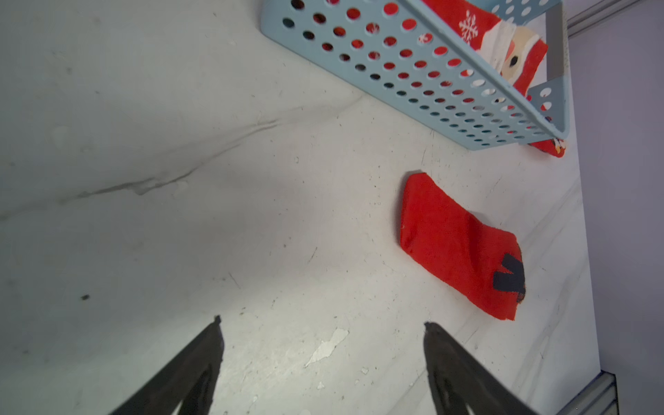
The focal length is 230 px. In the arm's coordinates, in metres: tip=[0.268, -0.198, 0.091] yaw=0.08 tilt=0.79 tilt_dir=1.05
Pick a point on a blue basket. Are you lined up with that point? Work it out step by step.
Blue basket: at (471, 116)
Where the gripper would land if it went straight down: (274, 300)
Error right in the picture ≈ 0.162 m
Error up in the picture ≈ 0.143 m
Picture right, in the arm's axes = (cos(yaw), sin(yaw)) = (cos(0.08), sin(0.08)) = (0.997, 0.080)
Picture up, in the arm's axes = (-sin(yaw), cos(yaw)) = (-0.080, 0.997)
Move = error right * picture right + error up * picture up = 0.162 * (0.997, 0.080) + 0.143 * (-0.080, 0.997) = (0.150, 0.156) m
Goal = tip + move = (0.268, -0.198) + (0.150, 0.156) = (0.418, -0.042) m
Length of the move = sqrt(0.150^2 + 0.156^2) = 0.216 m
Lined up (within 0.02 m)? 0.216 >= 0.02, so no
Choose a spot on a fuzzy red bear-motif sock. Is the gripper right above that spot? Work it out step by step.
Fuzzy red bear-motif sock: at (469, 252)
Where the gripper would land if it went straight down: (274, 300)
Error right in the picture ≈ 0.215 m
Error up in the picture ≈ 0.026 m
Picture right, in the arm's axes = (cos(yaw), sin(yaw)) = (cos(0.08), sin(0.08)) = (0.997, 0.080)
Picture up, in the arm's axes = (-sin(yaw), cos(yaw)) = (-0.080, 0.997)
Move = error right * picture right + error up * picture up = 0.215 * (0.997, 0.080) + 0.026 * (-0.080, 0.997) = (0.212, 0.043) m
Goal = tip + move = (0.268, -0.198) + (0.212, 0.043) = (0.480, -0.155) m
Length of the move = sqrt(0.212^2 + 0.043^2) = 0.216 m
Lined up (within 0.02 m)? 0.216 >= 0.02, so no
